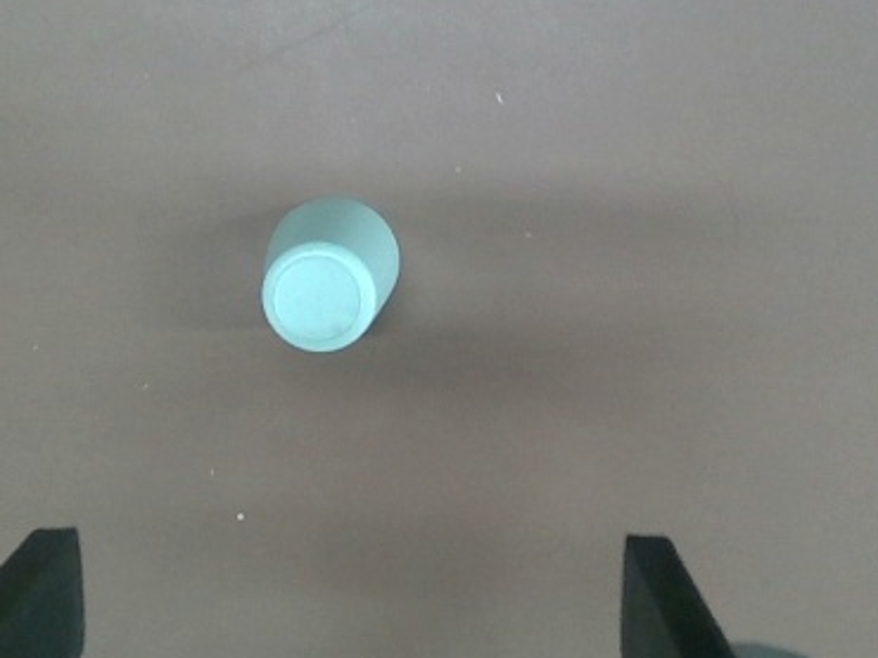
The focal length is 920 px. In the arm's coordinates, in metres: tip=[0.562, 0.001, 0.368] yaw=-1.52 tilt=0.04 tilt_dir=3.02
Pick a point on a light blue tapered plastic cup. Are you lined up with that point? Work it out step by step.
Light blue tapered plastic cup: at (335, 260)
Where the gripper would land: (403, 223)
Gap right in the image ≈ -0.031 m
Gap up in the image ≈ -0.003 m
Image right, in the arm's axes = (cos(yaw), sin(yaw)) = (cos(-1.52), sin(-1.52)) = (0.051, -0.999)
Image up, in the arm's axes = (-sin(yaw), cos(yaw)) = (0.999, 0.051)
Move = gap right × image right + gap up × image up = -0.031 × (0.051, -0.999) + (-0.003) × (0.999, 0.051) = (-0.005, 0.031) m
Target = tip + move = (0.562, 0.001) + (-0.005, 0.031) = (0.557, 0.032) m
Length of the move = √((-0.005)² + 0.031²) = 0.031 m
Lined up (within 0.02 m)? 0.031 ≥ 0.02, so no
